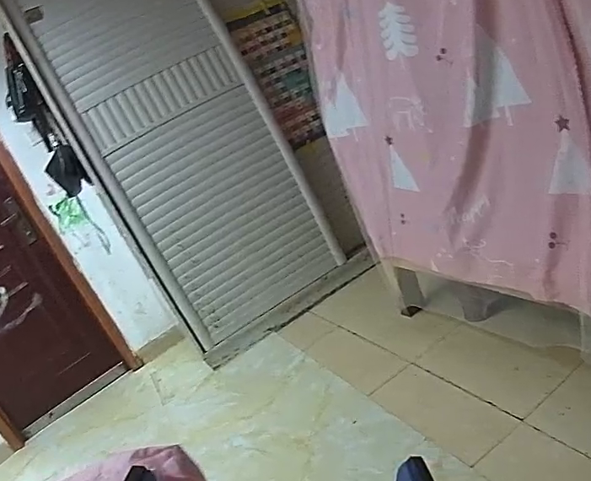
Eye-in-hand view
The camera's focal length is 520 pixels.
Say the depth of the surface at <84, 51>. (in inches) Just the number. 74.9
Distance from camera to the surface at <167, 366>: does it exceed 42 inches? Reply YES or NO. YES
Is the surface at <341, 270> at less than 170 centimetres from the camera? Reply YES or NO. NO
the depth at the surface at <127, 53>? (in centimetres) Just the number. 197.5
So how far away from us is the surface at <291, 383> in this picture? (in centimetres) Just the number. 183.5
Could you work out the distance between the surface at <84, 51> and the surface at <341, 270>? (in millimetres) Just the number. 1506
